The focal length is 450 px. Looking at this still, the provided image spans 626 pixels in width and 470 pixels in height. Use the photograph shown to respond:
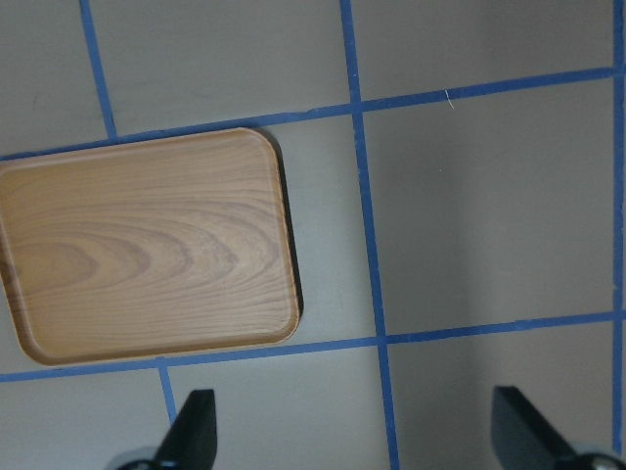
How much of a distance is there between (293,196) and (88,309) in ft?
0.838

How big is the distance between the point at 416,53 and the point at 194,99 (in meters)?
0.215

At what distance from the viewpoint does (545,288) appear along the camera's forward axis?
0.460 meters

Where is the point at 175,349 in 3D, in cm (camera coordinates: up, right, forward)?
(-12.5, -15.4, 49.3)

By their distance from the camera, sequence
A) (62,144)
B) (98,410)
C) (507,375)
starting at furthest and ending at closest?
(98,410) > (507,375) > (62,144)

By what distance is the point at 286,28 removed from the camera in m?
0.420

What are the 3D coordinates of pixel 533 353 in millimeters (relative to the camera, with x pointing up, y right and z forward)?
(-126, 227, 476)

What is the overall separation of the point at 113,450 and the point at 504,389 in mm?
525

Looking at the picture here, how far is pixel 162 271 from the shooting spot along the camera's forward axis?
47.4 cm

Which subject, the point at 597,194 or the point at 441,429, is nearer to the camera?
the point at 597,194

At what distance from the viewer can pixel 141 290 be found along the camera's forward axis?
1.573 ft

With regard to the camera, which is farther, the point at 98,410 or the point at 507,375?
the point at 98,410

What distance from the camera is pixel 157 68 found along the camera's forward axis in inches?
17.03

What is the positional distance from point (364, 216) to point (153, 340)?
10.41 inches

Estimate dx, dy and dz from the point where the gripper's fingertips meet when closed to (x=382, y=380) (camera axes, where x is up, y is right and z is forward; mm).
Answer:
(-100, 59, 330)

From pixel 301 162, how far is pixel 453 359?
26.2cm

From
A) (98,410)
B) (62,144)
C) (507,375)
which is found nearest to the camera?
(62,144)

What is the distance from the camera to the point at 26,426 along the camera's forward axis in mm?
524

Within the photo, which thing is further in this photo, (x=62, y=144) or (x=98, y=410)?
(x=98, y=410)

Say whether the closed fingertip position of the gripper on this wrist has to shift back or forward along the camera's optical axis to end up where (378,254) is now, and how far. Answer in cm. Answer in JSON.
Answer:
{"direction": "forward", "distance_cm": 30.1}

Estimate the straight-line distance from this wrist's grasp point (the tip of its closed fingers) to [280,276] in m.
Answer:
0.312

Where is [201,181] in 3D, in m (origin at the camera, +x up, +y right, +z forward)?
(0.052, -0.116, 0.451)

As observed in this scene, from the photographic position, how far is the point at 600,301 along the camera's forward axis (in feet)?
1.510

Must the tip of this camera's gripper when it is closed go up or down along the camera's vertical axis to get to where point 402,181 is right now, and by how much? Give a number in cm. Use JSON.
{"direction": "up", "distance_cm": 11.0}

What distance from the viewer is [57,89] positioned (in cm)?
44.2

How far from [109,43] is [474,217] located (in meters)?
0.392

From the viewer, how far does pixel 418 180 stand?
1.455 ft
